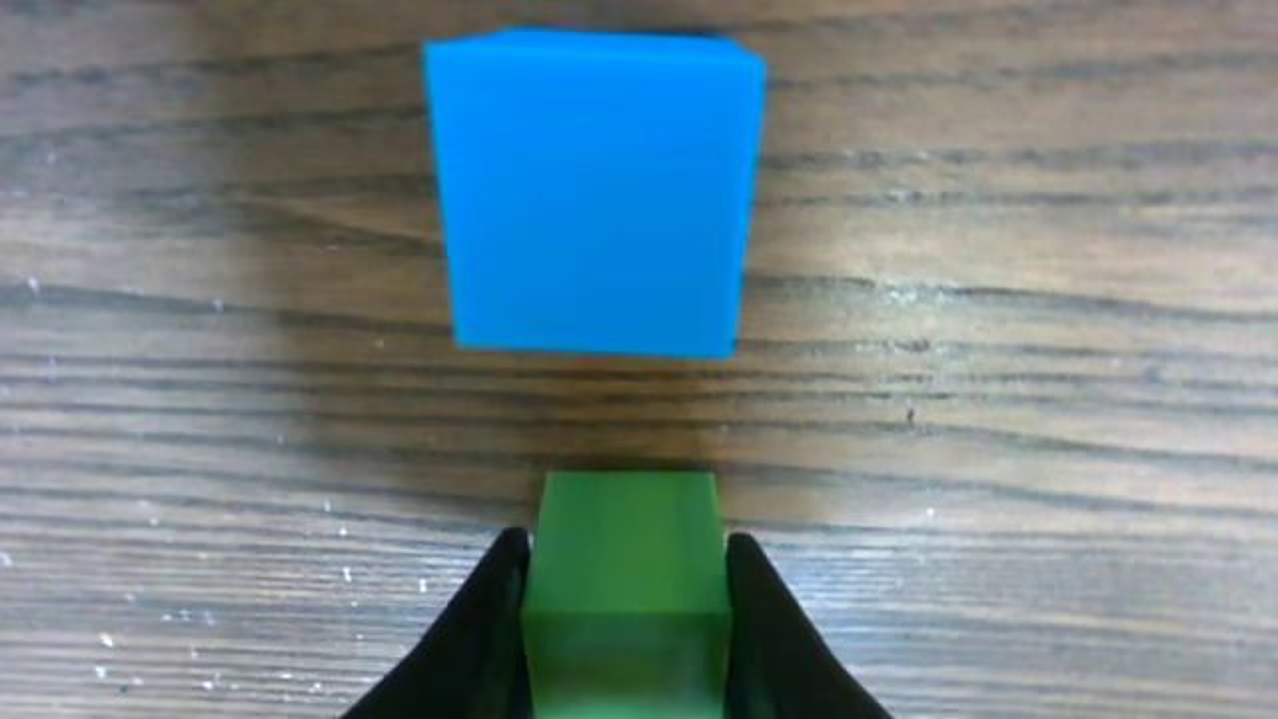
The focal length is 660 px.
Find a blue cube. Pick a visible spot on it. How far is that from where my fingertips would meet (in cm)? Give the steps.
Where the fingertips would meet: at (638, 567), depth ≈ 9.9 cm
Blue cube: at (596, 122), depth ≈ 5.2 cm
Ahead = object depth − fingertip depth = 5.2 − 9.9 = -4.7 cm
Right of the fingertips ≈ -0.3 cm
Down from the fingertips ≈ -5.0 cm
Distance = √(ahead² + right² + down²) = √((-4.7)² + (-0.3)² + (-5.0)²) = 6.9 cm
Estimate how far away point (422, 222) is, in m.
0.084
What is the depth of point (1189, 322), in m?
0.088
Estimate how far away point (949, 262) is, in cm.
8.5
